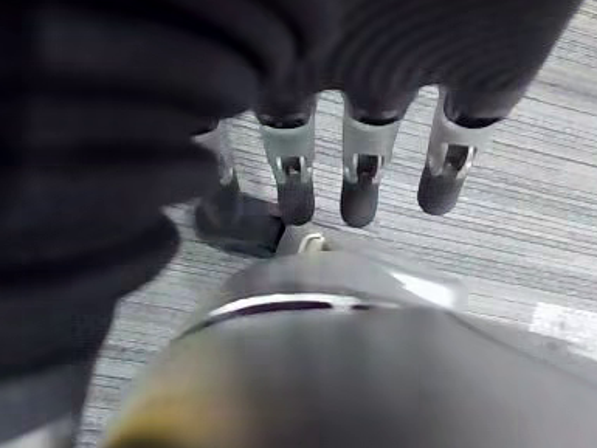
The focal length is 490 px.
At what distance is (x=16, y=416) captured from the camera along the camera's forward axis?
0.269ft

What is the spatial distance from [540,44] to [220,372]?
10.2 cm

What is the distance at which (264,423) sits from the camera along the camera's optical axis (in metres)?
0.09

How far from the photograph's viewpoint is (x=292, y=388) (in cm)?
12.8

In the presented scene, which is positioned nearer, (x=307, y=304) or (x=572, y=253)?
(x=307, y=304)

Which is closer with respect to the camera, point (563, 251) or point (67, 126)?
point (67, 126)

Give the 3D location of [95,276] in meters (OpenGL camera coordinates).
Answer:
(-0.026, -0.007, -0.062)

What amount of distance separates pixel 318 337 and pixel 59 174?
0.335 feet

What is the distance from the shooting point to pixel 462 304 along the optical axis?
558 mm

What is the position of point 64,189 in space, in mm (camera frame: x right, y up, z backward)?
(-32, 5, -67)

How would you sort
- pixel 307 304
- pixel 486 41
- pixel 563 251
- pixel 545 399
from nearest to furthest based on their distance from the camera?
pixel 486 41
pixel 545 399
pixel 307 304
pixel 563 251

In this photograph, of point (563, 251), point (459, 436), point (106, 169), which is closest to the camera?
point (106, 169)

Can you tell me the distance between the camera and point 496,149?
0.56 metres

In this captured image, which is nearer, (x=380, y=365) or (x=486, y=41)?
(x=486, y=41)

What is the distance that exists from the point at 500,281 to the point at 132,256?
0.56 m

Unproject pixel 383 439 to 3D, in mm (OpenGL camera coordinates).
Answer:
(20, -50, -111)

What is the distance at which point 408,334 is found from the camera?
174 millimetres

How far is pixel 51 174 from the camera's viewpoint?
0.218 feet

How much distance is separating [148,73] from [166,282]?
0.48 meters

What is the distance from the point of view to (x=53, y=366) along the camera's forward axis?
0.08 meters

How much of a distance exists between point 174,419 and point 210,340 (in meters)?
0.06

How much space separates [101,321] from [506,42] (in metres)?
0.09

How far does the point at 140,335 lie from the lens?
19.89 inches
